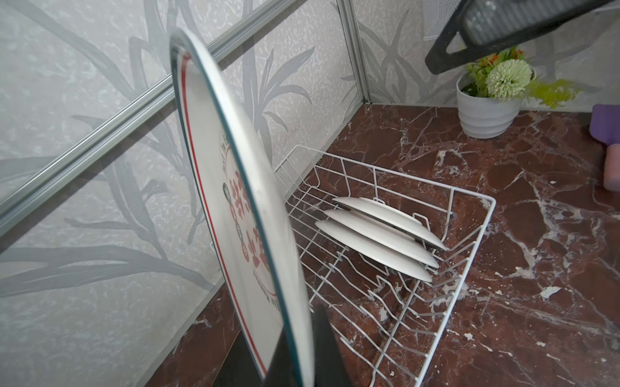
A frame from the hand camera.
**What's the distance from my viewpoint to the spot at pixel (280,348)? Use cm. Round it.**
Roughly 7 centimeters.

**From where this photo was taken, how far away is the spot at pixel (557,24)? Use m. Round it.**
Around 0.12 meters.

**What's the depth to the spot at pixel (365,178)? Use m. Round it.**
Its depth is about 0.60 meters.

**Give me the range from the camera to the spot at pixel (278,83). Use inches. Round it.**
About 24 inches from the camera.

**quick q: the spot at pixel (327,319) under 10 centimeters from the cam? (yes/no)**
Yes

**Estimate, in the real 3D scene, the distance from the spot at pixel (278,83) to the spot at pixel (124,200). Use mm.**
439 millimeters

